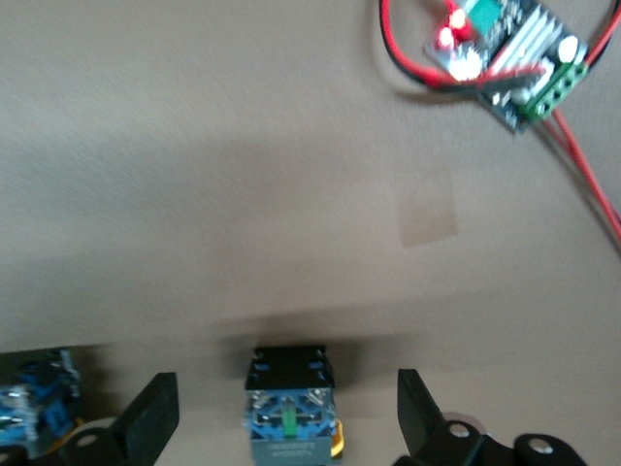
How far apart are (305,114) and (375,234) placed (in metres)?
0.055

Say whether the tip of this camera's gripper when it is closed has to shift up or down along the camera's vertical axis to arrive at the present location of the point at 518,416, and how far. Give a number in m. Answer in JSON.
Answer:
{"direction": "down", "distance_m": 0.025}

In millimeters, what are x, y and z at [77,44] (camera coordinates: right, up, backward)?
(-85, 70, -134)

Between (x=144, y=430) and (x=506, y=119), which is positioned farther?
(x=506, y=119)

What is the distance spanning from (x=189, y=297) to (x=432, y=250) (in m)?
0.105

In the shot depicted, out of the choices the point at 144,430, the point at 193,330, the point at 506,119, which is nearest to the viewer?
the point at 144,430

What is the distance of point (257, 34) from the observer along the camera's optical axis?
0.135 metres

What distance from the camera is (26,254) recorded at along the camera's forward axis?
6.09 inches

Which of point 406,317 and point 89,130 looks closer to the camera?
point 89,130

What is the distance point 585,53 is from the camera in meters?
0.137

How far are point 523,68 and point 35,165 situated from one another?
0.605ft

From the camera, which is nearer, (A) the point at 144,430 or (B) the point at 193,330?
(A) the point at 144,430

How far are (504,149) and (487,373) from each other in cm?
10.1

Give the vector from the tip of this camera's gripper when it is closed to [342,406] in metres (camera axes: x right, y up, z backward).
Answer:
(0.024, -0.018, -0.014)

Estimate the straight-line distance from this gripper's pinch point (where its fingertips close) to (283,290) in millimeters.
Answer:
40

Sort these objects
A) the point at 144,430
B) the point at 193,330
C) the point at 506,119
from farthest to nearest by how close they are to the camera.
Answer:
the point at 193,330 → the point at 506,119 → the point at 144,430

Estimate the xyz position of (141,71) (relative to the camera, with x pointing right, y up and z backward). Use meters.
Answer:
(-0.063, 0.061, -0.137)

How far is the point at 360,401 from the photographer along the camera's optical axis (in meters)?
0.177

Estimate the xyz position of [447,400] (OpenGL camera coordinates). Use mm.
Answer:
(64, -77, -177)

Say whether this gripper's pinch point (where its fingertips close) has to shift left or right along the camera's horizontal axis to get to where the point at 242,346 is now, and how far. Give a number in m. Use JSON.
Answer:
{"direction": "left", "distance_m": 0.022}

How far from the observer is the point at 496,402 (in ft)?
0.584

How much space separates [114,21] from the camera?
0.133 metres

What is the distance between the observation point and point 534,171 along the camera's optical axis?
14.9 cm

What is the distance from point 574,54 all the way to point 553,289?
3.69 inches

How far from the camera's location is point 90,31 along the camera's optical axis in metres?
0.133

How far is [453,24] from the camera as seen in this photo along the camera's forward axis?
0.129 meters

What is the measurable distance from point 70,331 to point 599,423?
0.252m
